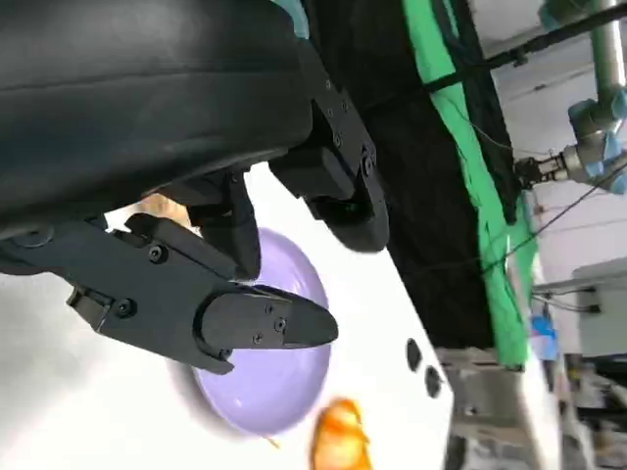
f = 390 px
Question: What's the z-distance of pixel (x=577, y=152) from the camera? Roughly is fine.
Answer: 44 in

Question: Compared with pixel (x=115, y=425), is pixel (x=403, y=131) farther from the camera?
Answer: yes

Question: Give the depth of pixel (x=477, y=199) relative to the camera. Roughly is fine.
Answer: 35 in

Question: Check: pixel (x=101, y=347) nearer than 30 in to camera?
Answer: yes

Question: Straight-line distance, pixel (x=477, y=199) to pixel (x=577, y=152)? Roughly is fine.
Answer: 18 in

